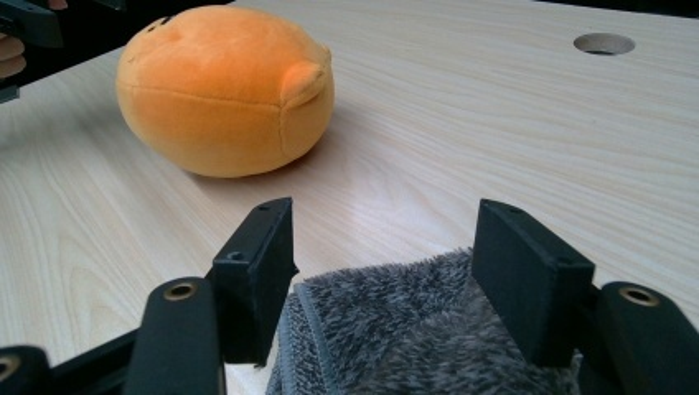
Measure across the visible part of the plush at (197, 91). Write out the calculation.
Real size ≈ 13.1 cm
Endpoints: (117, 91), (333, 91)
Size in pixels = 333 − 117 = 216 px
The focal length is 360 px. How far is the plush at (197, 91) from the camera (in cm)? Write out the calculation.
Distance from the camera = focal length × real size / size in pixels = 360 × 13.1 / 216 = 21.8 cm
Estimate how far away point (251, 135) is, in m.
0.214
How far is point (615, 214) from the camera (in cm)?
19.9
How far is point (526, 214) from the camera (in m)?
0.089
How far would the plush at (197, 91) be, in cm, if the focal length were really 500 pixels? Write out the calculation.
Distance from the camera = focal length × real size / size in pixels = 500 × 13.1 / 216 = 30.3 cm
